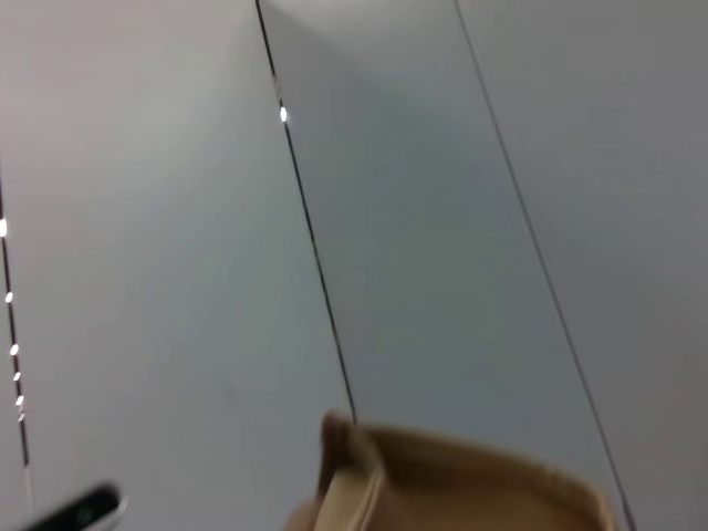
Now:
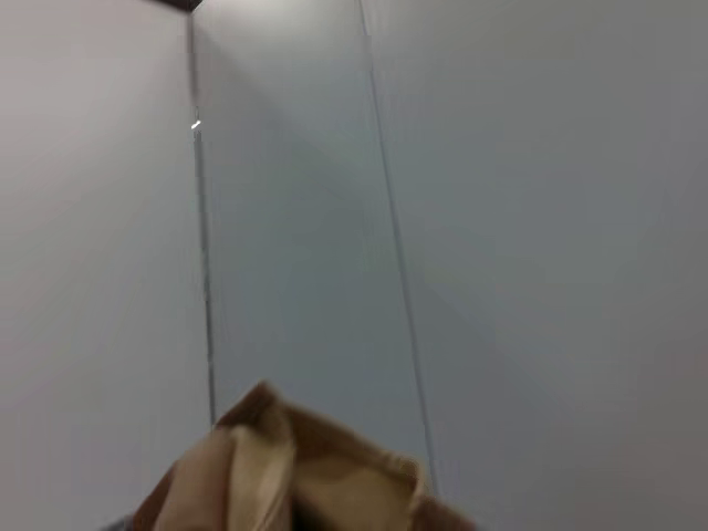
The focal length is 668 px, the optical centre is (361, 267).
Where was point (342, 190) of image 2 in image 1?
[442, 136]
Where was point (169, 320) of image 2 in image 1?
[289, 307]
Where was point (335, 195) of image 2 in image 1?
[436, 142]
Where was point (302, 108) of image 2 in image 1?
[384, 57]
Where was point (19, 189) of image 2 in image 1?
[121, 201]
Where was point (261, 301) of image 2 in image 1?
[377, 273]
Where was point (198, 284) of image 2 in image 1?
[311, 267]
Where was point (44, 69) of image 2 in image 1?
[123, 76]
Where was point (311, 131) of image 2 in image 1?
[398, 78]
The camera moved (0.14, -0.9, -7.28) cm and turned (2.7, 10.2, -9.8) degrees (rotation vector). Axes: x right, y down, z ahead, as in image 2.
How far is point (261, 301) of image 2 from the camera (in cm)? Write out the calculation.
In image 1: (377, 273)
Lens distortion: small
With the camera's turn undone = (377, 273) rotated by (-2.7, -10.2, 9.8) degrees = (254, 297)
Parallax in x = 254 - 261 = -7 px, too small to triangulate
Depth ≈ 91.3 cm
